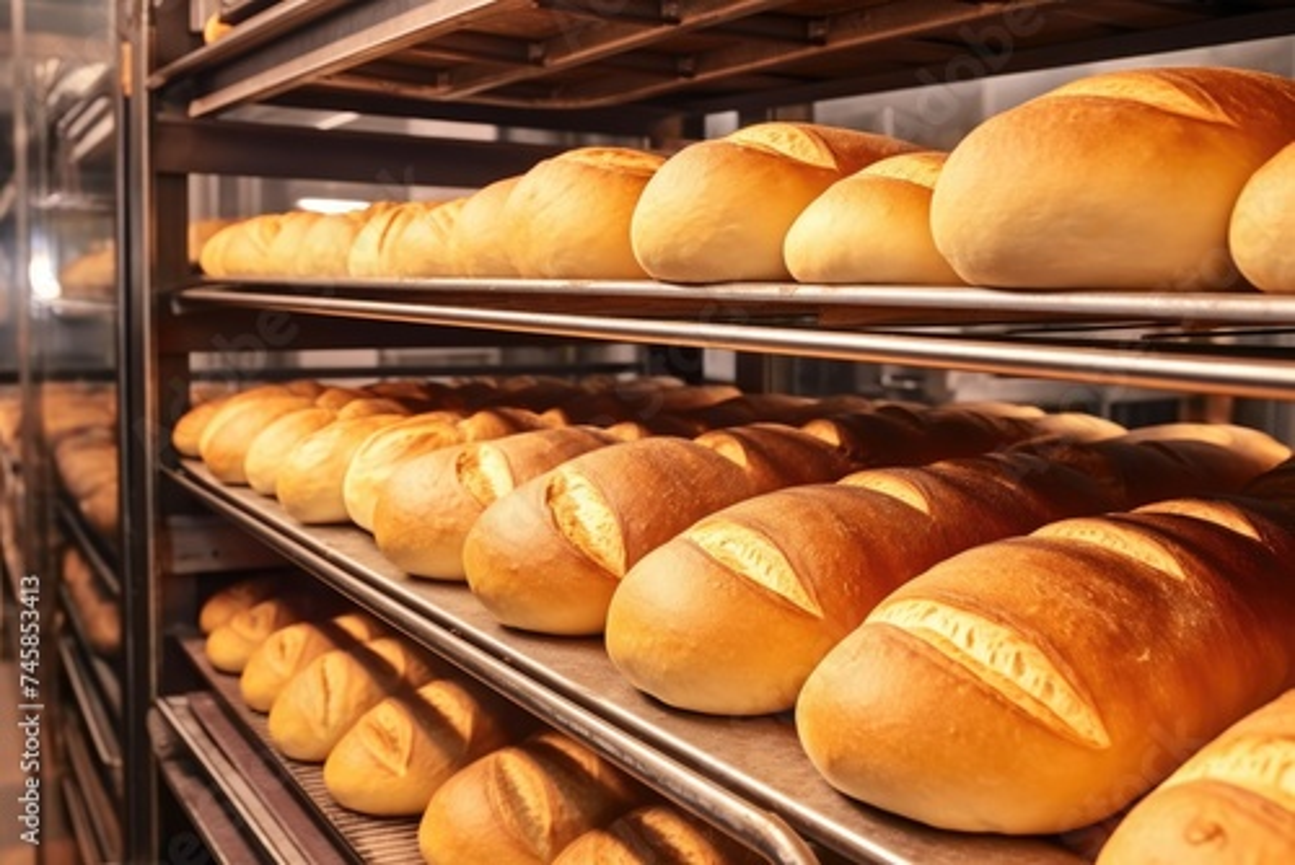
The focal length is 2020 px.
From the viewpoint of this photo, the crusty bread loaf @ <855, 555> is 78.3 cm away.
